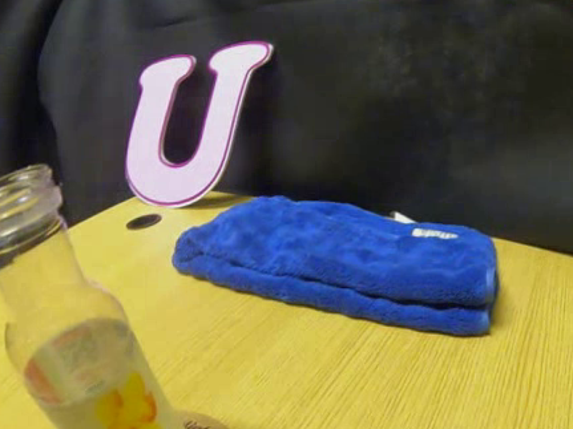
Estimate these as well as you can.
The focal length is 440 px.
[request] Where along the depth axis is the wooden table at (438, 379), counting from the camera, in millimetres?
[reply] approximately 246 mm
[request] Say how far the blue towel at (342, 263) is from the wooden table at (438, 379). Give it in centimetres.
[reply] approximately 12.9 cm
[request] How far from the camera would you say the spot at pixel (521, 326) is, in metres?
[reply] approximately 0.288 m
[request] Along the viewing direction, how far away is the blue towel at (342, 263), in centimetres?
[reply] approximately 33.5 cm
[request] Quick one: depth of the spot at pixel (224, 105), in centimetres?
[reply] approximately 60.7 cm
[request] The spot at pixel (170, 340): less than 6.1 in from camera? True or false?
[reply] false
